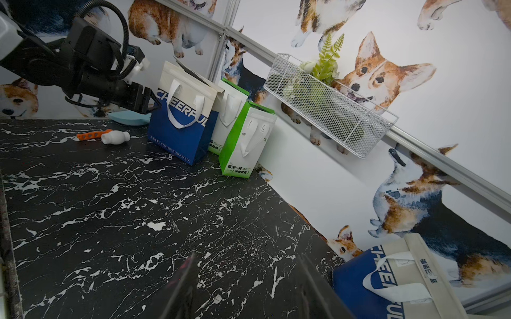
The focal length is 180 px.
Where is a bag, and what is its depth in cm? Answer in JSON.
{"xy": [181, 124], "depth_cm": 59.0}
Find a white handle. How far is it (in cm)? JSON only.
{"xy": [176, 85], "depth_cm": 55.8}
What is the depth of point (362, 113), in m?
0.457
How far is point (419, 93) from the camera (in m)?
0.486
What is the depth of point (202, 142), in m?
0.627
